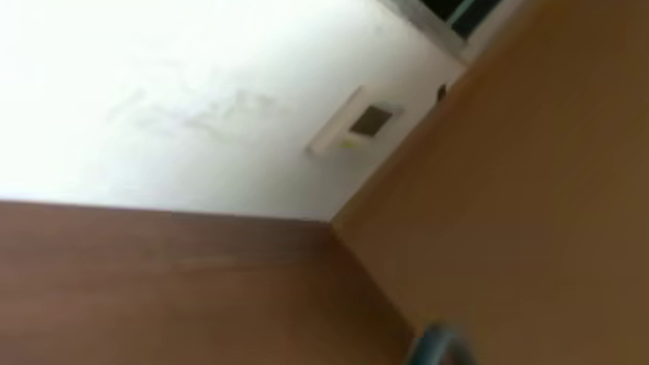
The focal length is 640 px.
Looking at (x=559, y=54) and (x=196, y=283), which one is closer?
(x=196, y=283)

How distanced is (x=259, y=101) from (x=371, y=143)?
0.30 metres

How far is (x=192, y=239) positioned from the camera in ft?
2.71

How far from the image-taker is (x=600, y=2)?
0.93 metres

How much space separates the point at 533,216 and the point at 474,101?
0.705ft

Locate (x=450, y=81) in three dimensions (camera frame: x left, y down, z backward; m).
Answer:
(-0.210, -0.166, -1.041)

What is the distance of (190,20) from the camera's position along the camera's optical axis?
62.7 centimetres

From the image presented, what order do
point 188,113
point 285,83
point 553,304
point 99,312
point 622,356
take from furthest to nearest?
point 553,304 → point 622,356 → point 285,83 → point 188,113 → point 99,312

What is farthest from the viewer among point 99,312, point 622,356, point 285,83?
point 622,356

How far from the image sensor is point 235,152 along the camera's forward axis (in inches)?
32.75

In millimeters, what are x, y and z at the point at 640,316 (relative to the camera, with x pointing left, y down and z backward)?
(-449, 192, -854)

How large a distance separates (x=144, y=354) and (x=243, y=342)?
5.26 inches

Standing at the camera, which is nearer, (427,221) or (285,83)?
(285,83)

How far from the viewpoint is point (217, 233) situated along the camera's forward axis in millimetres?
877

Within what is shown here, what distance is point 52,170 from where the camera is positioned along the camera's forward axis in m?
0.67

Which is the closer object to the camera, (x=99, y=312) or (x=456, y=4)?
(x=99, y=312)

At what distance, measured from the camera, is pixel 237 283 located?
0.81m

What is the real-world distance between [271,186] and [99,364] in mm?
417

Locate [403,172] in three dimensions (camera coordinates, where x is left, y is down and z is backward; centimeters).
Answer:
(-13.8, -1.7, -109.7)

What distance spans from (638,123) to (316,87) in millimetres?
471

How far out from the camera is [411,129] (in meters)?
1.08

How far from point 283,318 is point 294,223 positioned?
26.1 centimetres

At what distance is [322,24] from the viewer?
0.74 meters
